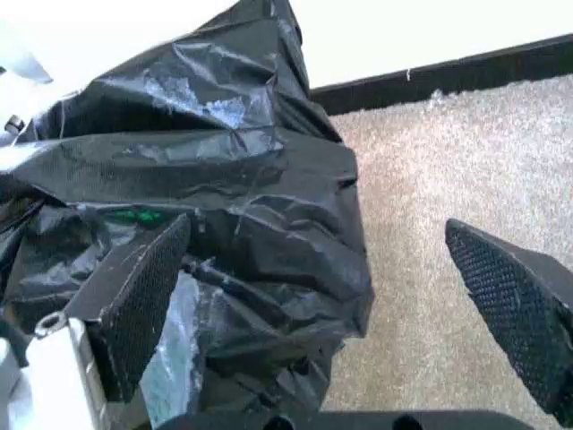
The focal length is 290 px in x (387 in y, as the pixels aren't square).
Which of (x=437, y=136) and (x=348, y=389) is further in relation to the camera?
(x=437, y=136)

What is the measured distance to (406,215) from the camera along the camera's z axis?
440 mm

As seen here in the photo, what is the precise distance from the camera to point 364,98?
54.3cm

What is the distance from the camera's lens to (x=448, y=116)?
1.587ft

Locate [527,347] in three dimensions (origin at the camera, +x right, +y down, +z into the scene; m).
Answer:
(0.068, 0.027, 0.079)

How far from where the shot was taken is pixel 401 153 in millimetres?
489

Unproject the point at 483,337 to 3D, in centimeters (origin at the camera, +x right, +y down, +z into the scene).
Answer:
(23.3, 10.6, 33.3)

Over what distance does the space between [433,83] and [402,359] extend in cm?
35.3

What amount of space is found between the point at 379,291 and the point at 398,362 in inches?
2.96

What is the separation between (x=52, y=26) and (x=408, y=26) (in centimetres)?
70.3

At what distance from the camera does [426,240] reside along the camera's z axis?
0.41 meters

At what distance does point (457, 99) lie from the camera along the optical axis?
0.49 m

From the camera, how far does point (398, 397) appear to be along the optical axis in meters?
0.33

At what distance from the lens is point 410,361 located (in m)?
0.35

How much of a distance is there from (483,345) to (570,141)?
26.1 cm

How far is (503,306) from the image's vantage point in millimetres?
88

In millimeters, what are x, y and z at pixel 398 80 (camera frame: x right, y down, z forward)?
(203, -179, 508)

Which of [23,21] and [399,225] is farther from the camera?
[23,21]

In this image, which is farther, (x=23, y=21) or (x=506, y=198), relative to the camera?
(x=23, y=21)

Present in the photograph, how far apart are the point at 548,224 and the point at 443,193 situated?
123 mm

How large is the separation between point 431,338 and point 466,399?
0.192ft
